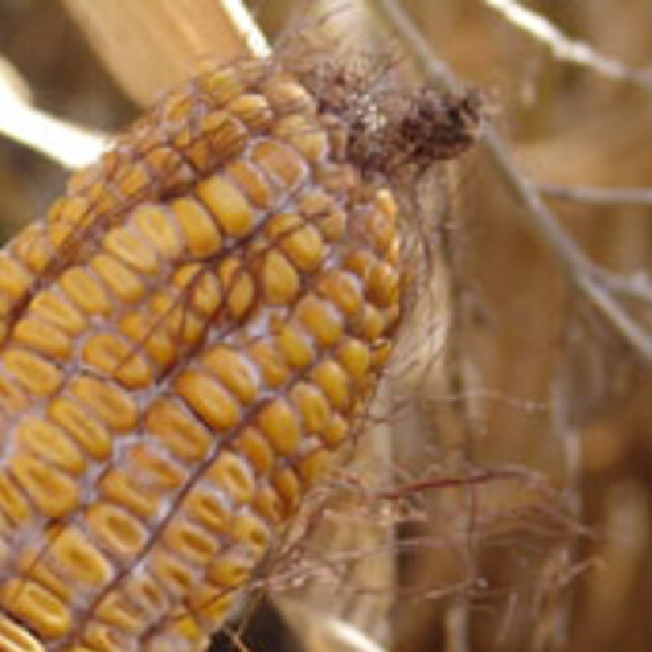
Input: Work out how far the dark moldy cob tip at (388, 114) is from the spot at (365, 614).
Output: 0.107 metres.
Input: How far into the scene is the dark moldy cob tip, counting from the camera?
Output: 0.249 metres.
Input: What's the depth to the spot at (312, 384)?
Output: 0.242 metres.
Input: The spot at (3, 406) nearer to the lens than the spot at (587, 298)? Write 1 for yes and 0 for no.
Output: 1
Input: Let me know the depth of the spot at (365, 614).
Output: 0.340 metres.
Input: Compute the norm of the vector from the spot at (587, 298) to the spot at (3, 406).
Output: 0.133 metres.
